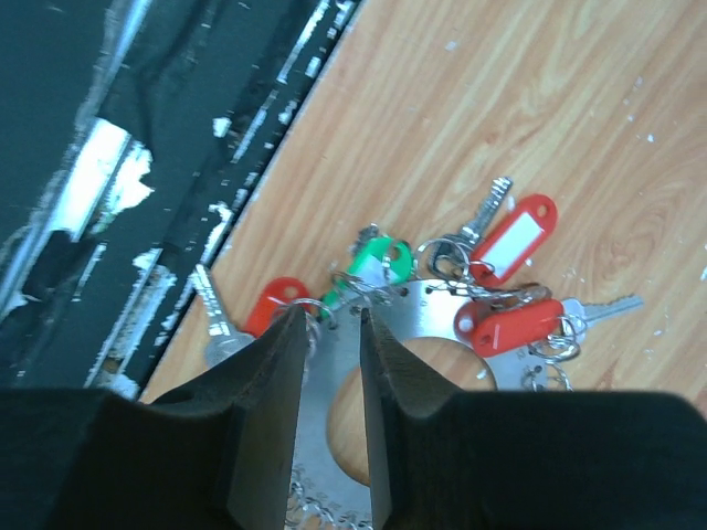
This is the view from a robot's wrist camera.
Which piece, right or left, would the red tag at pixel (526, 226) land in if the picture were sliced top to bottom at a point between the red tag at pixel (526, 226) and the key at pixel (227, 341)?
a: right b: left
a
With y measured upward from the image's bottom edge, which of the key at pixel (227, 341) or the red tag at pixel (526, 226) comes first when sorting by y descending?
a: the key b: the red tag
b
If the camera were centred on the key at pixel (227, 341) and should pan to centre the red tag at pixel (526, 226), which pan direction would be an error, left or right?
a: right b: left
b
